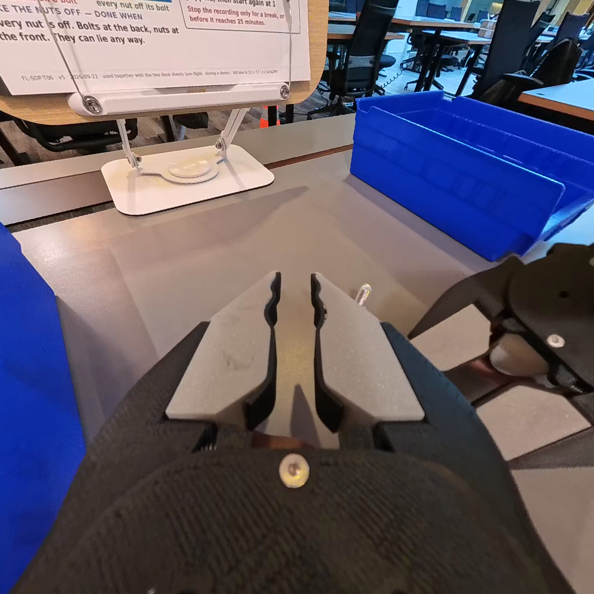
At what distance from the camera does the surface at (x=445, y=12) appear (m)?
Approximately 3.702 metres.
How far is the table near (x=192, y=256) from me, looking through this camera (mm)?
Approximately 275 millimetres.
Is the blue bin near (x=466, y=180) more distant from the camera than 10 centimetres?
yes
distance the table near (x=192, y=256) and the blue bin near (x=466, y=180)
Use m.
Looks like 0.322 metres.
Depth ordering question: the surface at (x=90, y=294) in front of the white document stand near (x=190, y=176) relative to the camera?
yes
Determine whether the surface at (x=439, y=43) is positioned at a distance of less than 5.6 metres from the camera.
yes
